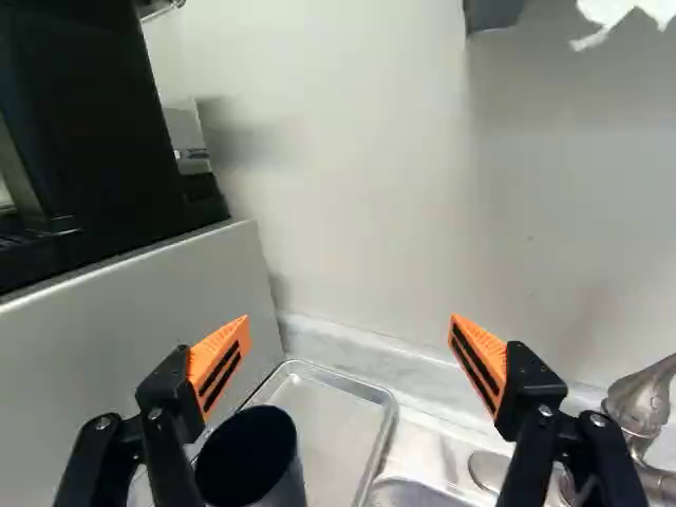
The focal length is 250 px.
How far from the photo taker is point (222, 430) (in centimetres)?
24.7

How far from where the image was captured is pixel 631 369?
31.8 cm

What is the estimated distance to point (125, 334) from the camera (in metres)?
0.26

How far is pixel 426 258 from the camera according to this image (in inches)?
14.92

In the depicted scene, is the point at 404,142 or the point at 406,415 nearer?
the point at 404,142

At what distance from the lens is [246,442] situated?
26.6 cm

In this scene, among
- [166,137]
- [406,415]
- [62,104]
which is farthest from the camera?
[406,415]

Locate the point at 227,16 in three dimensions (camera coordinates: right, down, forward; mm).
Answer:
(-177, -363, 363)

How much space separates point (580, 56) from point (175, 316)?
513 mm

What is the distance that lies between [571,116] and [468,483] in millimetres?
458

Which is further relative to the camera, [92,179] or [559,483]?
[559,483]

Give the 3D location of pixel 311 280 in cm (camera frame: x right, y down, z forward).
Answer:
(-7.1, 3.4, 49.3)

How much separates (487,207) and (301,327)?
39.5cm

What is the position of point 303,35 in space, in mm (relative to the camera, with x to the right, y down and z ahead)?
(-58, -302, 332)

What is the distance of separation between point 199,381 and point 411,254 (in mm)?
322

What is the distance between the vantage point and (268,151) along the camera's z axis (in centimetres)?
42.2

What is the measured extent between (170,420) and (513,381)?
0.471 ft

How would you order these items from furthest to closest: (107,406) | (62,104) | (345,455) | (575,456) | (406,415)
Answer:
(406,415) → (345,455) → (107,406) → (62,104) → (575,456)

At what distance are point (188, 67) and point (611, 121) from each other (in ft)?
1.96

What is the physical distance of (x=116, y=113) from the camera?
0.820 ft

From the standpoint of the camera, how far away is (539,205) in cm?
29.6

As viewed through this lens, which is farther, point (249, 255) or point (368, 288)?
point (368, 288)

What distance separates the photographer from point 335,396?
18.24 inches
